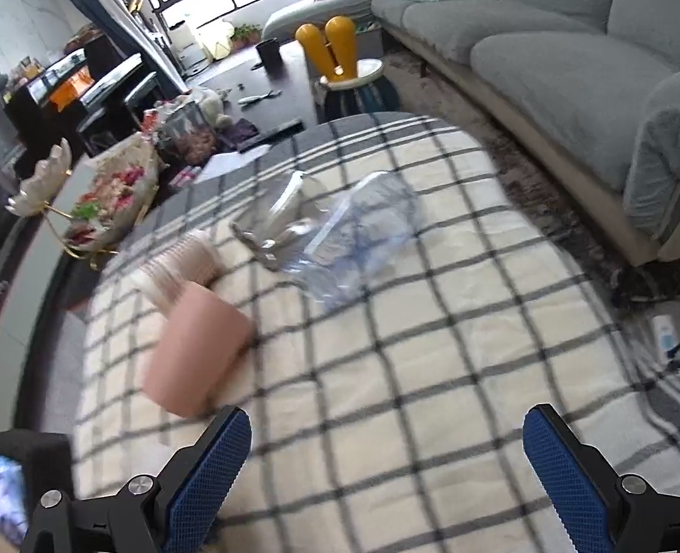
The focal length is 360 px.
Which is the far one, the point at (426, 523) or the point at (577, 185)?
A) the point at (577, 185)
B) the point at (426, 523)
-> A
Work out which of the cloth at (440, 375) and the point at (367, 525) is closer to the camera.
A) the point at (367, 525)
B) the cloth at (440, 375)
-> A
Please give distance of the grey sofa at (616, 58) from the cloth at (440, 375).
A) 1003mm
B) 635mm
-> A
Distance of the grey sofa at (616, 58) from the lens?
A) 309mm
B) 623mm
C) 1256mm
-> B
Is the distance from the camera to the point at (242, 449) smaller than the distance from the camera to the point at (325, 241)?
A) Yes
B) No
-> A
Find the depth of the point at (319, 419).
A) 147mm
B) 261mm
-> B
